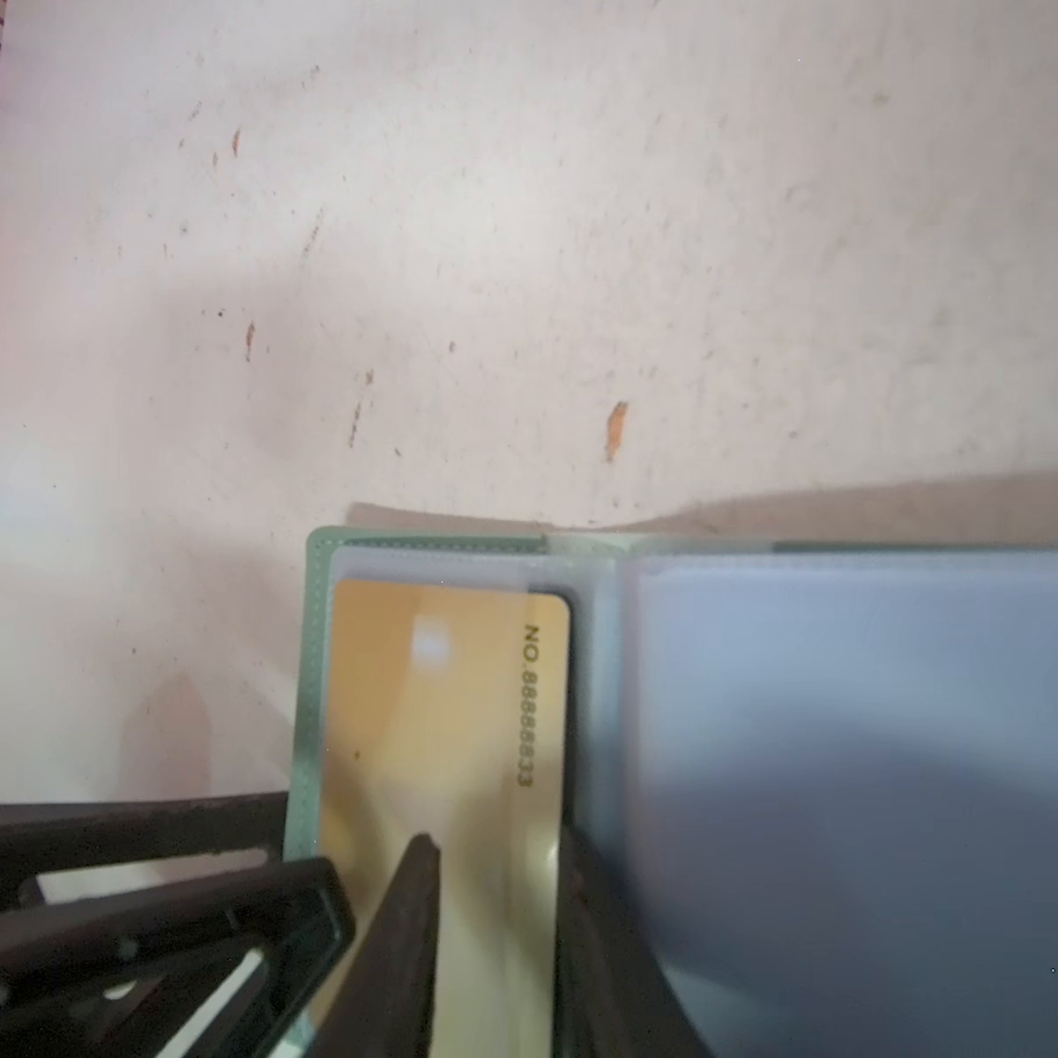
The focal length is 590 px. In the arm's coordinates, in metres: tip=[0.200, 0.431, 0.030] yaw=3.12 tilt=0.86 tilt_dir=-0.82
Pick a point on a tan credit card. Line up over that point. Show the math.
Tan credit card: at (439, 715)
Spot straight below the gripper: (493, 859)
Error right in the picture: about -0.011 m
Error up in the picture: about 0.021 m
Picture right, in the arm's axes = (cos(yaw), sin(yaw)) = (cos(3.12), sin(3.12)) = (-1.000, 0.022)
Picture up, in the arm's axes = (-sin(yaw), cos(yaw)) = (-0.022, -1.000)
Move = error right * picture right + error up * picture up = -0.011 * (-1.000, 0.022) + 0.021 * (-0.022, -1.000) = (0.011, -0.021) m
Target = tip + move = (0.200, 0.431) + (0.011, -0.021) = (0.211, 0.410) m
Distance to move = sqrt(0.011^2 + (-0.021)^2) = 0.024 m
Lined up to begin with (within 0.02 m)? 0.024 >= 0.02, so no
